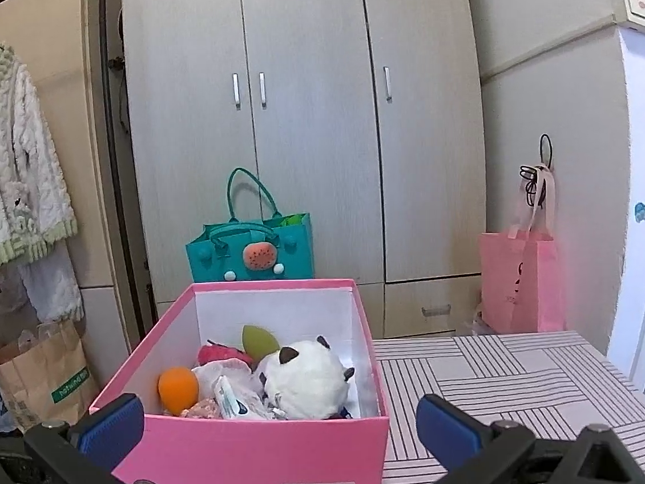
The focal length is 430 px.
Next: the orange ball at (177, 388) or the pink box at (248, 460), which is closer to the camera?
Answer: The pink box is in front.
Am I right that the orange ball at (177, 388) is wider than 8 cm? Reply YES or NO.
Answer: NO
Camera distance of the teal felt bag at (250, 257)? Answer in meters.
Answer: Estimated at 1.011 m.
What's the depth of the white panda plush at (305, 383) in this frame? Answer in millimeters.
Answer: Roughly 378 mm from the viewpoint.
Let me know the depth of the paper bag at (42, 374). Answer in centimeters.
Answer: It's 113.1 cm away.
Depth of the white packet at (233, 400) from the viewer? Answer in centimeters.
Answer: Maybe 36.3 cm.
